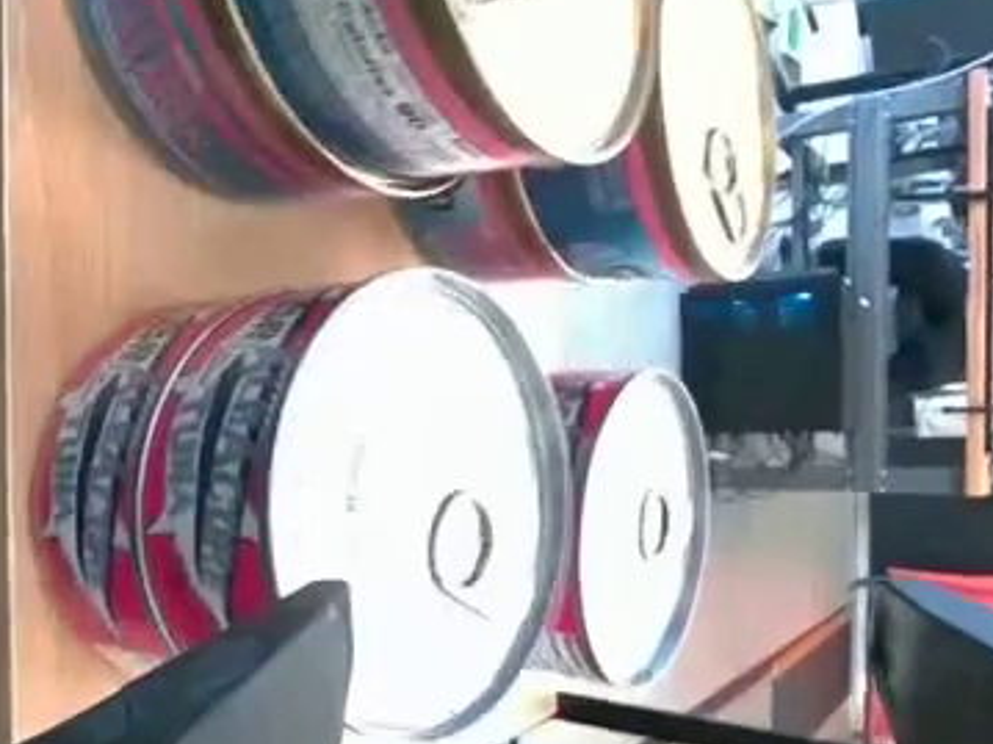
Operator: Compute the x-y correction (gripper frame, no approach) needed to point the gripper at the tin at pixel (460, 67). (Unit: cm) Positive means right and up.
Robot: [-2.3, 6.4]
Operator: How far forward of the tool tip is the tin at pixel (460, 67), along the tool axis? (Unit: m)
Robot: 0.063
